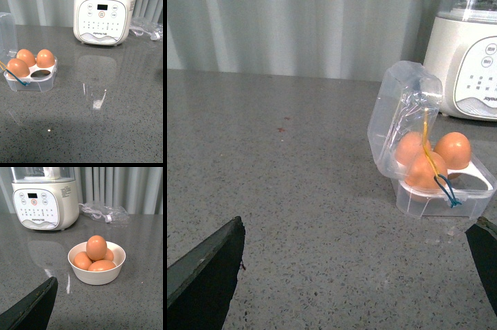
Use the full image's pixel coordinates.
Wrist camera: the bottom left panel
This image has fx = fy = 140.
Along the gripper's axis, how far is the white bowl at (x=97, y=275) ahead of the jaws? 10.6 cm
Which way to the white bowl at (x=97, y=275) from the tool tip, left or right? Left
